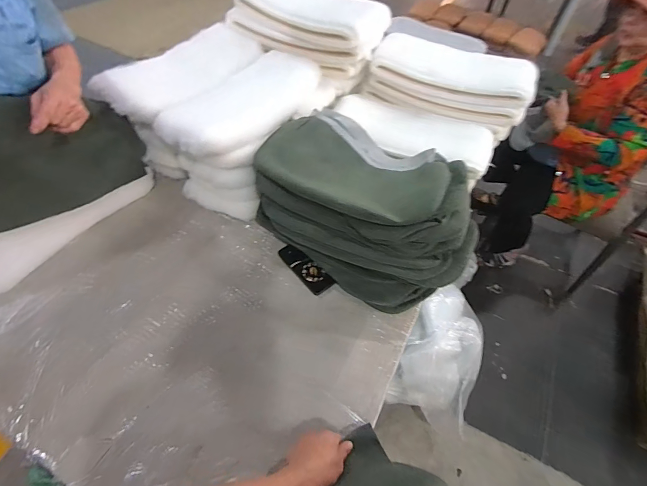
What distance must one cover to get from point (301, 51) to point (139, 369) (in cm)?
94.7

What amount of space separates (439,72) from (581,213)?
881 millimetres

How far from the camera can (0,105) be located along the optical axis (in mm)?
688

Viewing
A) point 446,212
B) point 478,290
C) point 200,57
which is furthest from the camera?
point 478,290

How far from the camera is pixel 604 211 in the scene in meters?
1.40

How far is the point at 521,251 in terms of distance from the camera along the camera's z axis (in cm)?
186.2

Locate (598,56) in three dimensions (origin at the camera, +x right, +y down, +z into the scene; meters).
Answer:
(1.012, -0.685, 1.268)

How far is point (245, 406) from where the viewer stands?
0.69 meters

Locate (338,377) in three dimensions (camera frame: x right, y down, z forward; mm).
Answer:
(33, 286, 735)

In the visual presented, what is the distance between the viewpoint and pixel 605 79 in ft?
4.08

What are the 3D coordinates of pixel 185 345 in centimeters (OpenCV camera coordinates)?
(-29.6, 22.0, 73.8)

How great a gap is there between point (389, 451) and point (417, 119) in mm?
1197

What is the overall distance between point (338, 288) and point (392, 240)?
0.22 metres

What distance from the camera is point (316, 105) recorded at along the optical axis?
3.269ft

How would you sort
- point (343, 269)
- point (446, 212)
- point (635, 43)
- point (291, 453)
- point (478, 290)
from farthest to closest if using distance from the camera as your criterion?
point (478, 290), point (635, 43), point (343, 269), point (446, 212), point (291, 453)

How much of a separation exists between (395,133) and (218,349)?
780mm

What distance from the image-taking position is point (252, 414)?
0.68 metres

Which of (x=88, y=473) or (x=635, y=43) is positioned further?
(x=635, y=43)

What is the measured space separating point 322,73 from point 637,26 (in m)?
1.04

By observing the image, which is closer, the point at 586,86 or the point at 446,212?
the point at 446,212

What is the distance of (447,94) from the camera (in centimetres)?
102.6

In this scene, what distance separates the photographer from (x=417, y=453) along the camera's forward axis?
4.213 ft

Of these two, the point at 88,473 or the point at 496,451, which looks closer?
the point at 88,473
